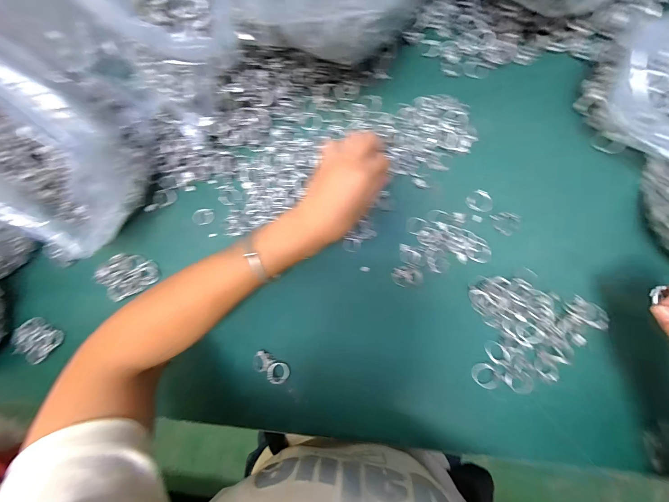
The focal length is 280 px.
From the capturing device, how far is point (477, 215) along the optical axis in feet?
1.063

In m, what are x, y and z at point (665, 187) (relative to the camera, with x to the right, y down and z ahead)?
(0.334, -0.064, 0.286)

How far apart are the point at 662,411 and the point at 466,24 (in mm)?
467

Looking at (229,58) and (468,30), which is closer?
(229,58)

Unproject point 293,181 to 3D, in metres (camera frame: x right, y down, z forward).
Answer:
(-0.050, -0.084, 0.342)

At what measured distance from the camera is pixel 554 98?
33.0 centimetres

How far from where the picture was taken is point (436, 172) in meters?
0.333

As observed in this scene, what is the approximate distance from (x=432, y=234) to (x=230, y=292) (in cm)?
22.2

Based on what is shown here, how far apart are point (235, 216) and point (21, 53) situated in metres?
0.225

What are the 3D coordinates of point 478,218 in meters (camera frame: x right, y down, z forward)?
(0.164, -0.037, 0.324)

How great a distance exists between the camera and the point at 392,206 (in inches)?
13.23

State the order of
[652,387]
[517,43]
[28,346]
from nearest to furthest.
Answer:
1. [652,387]
2. [517,43]
3. [28,346]

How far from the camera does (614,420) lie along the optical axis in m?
0.284

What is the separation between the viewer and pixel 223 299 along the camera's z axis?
0.841ft

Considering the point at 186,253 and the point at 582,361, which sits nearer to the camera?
the point at 582,361

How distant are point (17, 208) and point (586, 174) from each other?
1.968ft

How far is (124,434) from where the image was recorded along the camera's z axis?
8.22 inches

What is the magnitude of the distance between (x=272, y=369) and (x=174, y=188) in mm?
262

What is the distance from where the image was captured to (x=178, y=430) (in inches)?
40.42

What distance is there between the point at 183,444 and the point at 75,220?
3.467 ft

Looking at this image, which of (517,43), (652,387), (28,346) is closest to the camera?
(652,387)

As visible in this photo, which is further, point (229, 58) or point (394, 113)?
point (394, 113)

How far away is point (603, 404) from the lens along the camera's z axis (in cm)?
28.8
